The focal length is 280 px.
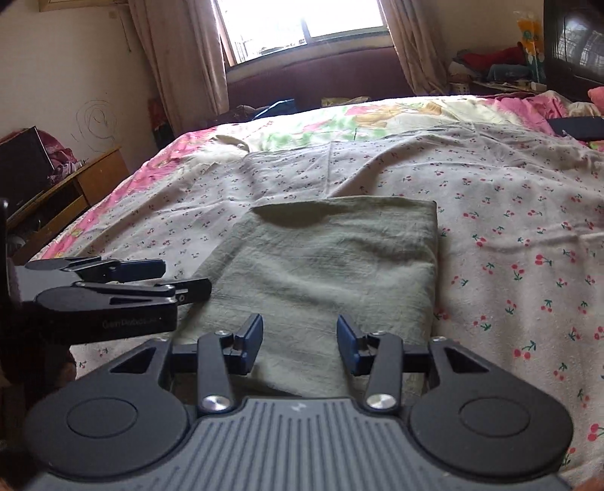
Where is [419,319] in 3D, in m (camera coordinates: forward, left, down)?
(0.158, -0.074, 0.040)

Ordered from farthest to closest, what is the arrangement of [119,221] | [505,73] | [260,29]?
1. [260,29]
2. [505,73]
3. [119,221]

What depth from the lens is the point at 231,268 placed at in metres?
0.242

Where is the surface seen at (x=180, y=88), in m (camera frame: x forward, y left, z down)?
(1.926, 0.995, -1.393)

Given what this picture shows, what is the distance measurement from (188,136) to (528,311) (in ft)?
4.811

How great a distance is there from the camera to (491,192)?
0.872 feet

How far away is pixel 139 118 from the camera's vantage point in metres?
1.985

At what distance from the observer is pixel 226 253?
257 millimetres

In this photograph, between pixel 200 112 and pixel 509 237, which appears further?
pixel 200 112

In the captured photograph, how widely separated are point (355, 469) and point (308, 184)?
412 mm

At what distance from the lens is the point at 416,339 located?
14.8 centimetres

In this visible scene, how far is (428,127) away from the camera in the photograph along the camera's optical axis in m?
0.506

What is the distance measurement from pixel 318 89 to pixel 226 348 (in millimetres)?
2163

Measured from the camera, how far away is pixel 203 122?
205.5 cm

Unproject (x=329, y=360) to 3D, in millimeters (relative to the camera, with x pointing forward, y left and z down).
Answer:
(150, -18, 60)

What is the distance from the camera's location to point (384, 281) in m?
0.192

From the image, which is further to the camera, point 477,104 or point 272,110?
point 272,110

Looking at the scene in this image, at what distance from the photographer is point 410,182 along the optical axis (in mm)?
338

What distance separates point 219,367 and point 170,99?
2.579 metres

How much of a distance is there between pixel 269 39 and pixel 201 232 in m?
2.449

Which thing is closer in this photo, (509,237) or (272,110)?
(509,237)

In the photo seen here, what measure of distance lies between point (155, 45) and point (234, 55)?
74.5 centimetres

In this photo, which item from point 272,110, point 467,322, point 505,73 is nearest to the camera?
point 467,322
